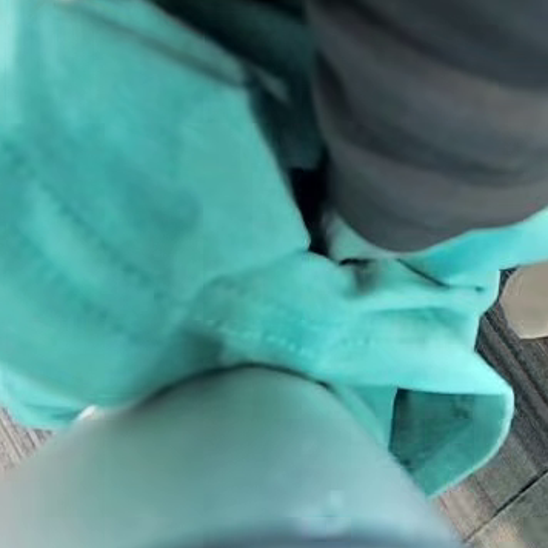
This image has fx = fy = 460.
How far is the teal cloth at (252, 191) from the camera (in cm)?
8.9
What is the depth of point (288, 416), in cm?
9.1
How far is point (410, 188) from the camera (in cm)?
8.0
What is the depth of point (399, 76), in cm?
6.8
